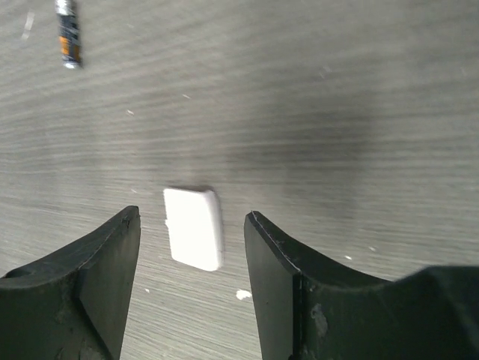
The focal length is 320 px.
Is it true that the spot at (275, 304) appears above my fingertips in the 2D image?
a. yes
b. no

b

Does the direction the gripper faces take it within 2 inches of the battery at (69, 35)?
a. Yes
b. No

b

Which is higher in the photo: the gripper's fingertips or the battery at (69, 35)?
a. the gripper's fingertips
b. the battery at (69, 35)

b

